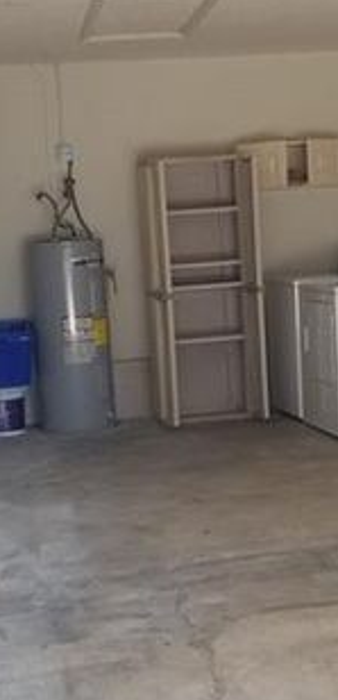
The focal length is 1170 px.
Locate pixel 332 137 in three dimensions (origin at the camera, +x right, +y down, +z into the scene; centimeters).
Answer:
(114, -147, 815)

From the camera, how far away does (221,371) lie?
8104 millimetres

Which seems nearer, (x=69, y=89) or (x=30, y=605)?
(x=30, y=605)

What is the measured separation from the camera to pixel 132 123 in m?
8.06

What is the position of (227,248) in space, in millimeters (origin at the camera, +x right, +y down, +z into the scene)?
(407, -689, 8029)

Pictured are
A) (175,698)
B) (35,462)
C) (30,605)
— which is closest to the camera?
(175,698)

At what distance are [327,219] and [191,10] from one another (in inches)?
93.6

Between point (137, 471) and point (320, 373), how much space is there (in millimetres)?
1427

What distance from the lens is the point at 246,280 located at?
7.81 meters

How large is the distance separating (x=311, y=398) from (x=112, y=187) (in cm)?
207

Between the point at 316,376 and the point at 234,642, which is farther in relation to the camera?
the point at 316,376

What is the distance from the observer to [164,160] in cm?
760

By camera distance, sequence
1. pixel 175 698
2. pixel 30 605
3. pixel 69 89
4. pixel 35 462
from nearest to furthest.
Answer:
pixel 175 698 → pixel 30 605 → pixel 35 462 → pixel 69 89

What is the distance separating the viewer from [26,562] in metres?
4.76

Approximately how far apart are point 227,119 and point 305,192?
740mm

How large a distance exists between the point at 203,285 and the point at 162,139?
3.56ft

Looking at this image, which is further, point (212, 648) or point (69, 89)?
point (69, 89)

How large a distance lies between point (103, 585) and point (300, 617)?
0.86 meters

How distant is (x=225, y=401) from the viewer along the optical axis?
8.10 metres

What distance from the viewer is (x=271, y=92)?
814 centimetres

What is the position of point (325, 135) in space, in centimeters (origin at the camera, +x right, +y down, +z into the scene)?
(110, -149, 820)

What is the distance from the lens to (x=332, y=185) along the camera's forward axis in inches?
323

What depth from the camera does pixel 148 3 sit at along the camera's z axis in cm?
611
